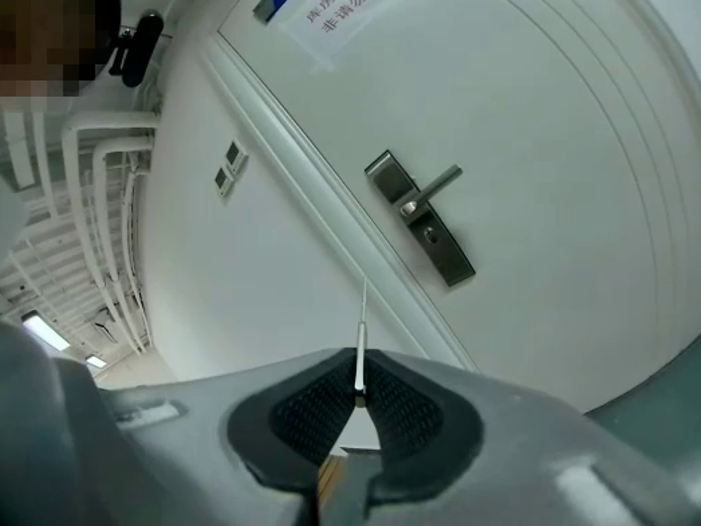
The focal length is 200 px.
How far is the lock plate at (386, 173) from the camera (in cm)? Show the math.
Real span: about 32.6 cm
Edge pixels: (376, 160), (465, 280)
Span in pixels = sqrt((465 - 376)^2 + (280 - 160)^2) = 149 px
Distance = focal length * real span / span in pixels = 200 * 32.6 / 149 = 43.8 cm
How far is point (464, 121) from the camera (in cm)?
33.2
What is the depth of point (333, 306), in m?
0.583
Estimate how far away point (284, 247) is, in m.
0.582
